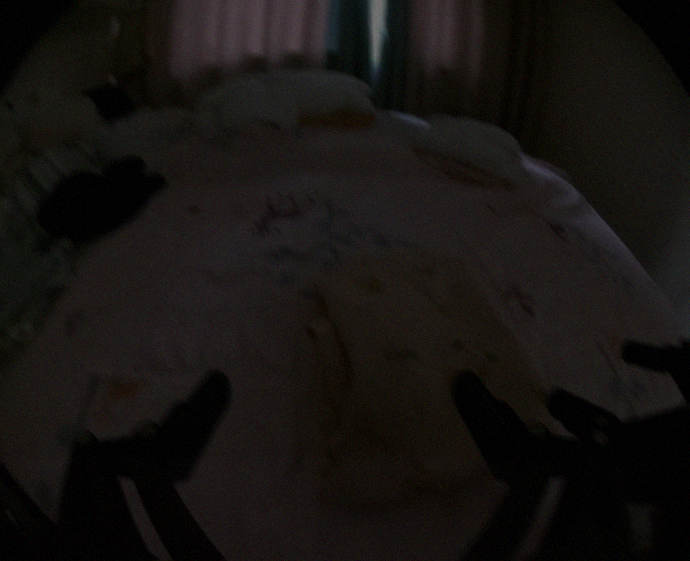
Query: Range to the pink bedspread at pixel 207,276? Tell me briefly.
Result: Close to 0.288 m.
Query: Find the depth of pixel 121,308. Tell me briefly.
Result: Roughly 0.237 m.
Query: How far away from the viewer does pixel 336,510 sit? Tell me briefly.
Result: Maybe 0.128 m.
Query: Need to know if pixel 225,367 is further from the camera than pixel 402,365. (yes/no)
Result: yes
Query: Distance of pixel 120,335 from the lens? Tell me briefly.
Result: 0.211 m, roughly.
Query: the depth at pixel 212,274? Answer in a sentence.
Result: I'd say 0.291 m.
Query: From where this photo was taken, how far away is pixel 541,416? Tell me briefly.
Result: 0.139 m or so.
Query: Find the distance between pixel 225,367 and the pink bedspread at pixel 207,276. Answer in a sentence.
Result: I'd say 0.134 m.
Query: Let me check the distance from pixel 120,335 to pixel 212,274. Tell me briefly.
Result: Approximately 0.135 m.
